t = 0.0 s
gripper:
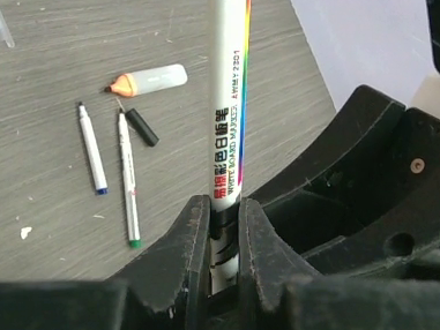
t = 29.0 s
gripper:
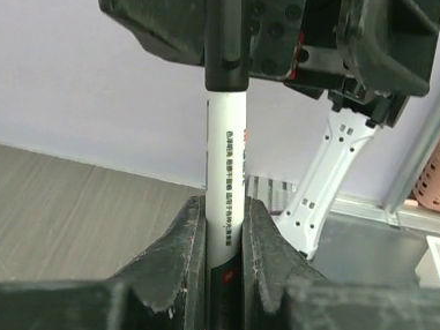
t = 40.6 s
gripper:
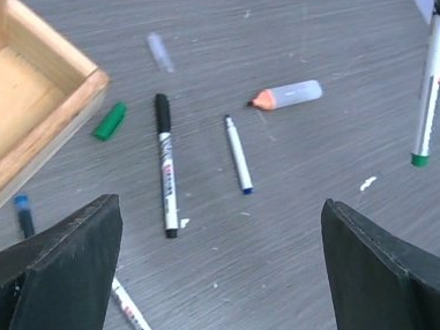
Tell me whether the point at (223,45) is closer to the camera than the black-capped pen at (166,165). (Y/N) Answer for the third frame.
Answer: N.
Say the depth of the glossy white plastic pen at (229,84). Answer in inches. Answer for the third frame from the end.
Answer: Approximately 4.8 inches.
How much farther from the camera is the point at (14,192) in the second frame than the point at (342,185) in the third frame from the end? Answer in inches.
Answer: 24.1 inches.
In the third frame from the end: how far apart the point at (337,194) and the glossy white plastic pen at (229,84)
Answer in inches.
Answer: Approximately 3.2 inches.
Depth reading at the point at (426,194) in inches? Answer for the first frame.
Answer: Approximately 5.8 inches.
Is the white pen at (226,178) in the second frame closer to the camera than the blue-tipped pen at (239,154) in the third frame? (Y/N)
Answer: Y.
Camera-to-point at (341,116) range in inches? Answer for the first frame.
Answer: Approximately 7.4 inches.
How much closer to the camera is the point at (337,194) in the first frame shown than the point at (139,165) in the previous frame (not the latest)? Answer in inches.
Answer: 29.4 inches.
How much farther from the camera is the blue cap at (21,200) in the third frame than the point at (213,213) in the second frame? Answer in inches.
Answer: 9.6 inches.
